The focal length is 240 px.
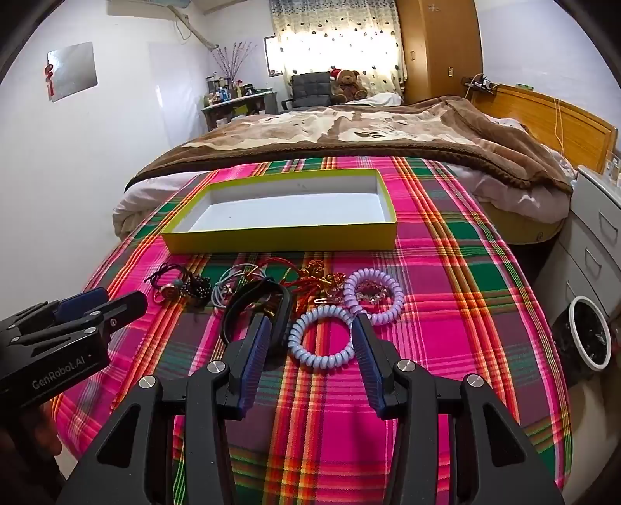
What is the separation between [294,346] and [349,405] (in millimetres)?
57

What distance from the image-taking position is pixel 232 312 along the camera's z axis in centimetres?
18.2

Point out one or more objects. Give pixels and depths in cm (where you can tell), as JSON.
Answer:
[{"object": "wide black band", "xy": [268, 306]}, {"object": "shallow yellow box", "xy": [283, 237], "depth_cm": 23.9}, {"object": "white-rimmed bin", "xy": [590, 333]}]

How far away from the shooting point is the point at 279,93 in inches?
88.11

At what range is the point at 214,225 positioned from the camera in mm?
315

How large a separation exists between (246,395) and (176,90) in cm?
252.7

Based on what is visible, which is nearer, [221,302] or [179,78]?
[221,302]

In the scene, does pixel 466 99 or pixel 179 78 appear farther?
pixel 179 78

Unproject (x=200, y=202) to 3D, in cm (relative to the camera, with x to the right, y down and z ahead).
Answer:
(-17.4, -9.3, 34.8)

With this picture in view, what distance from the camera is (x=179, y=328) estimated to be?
0.630 ft

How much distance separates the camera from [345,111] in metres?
1.503

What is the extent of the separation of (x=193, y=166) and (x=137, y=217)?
29.0cm

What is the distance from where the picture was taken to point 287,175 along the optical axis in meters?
0.351

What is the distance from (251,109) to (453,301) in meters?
2.755

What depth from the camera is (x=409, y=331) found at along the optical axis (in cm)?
16.7

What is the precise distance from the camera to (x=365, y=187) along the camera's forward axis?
33.5 centimetres

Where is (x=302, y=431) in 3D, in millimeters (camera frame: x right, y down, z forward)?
(-4, 105, 120)

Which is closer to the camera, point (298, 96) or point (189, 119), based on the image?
point (189, 119)
